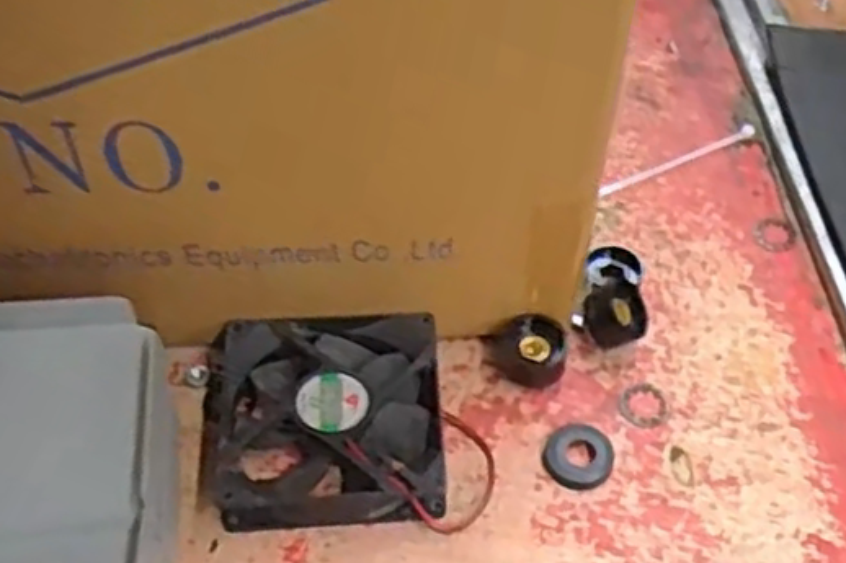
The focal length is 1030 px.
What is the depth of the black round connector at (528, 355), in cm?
47.3
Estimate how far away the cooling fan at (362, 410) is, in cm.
44.3
